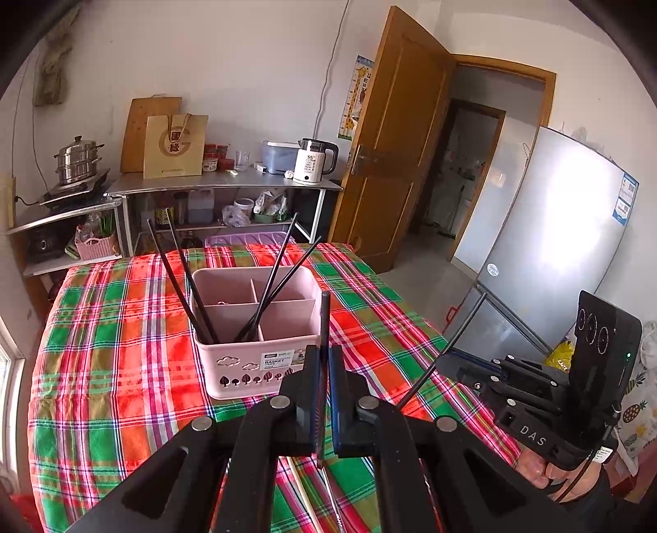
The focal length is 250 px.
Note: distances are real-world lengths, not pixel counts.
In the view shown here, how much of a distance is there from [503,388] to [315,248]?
1.944 feet

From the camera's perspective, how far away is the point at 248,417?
0.228 feet

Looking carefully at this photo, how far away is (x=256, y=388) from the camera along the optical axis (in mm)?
303

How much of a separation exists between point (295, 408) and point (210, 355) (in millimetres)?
196

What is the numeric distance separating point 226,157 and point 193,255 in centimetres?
106.9

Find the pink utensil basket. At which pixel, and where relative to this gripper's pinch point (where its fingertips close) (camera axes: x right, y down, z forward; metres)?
(255, 361), offset (-0.079, 0.049, 0.138)

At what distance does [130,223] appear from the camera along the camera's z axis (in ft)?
2.904

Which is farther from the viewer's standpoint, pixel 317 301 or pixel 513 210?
pixel 513 210

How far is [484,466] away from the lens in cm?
4.8

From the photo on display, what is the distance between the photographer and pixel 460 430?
62mm

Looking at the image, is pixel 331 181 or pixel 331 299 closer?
pixel 331 299

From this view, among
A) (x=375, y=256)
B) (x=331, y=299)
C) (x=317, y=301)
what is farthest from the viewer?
(x=375, y=256)

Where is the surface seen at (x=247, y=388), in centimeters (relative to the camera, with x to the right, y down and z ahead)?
(-10.0, 13.1, 29.8)

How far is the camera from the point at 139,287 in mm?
399

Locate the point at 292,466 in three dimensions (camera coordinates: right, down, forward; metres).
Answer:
(-0.038, 0.207, 0.236)

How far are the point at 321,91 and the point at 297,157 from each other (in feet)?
2.101

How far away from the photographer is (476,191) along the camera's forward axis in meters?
2.332

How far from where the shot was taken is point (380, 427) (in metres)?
0.068
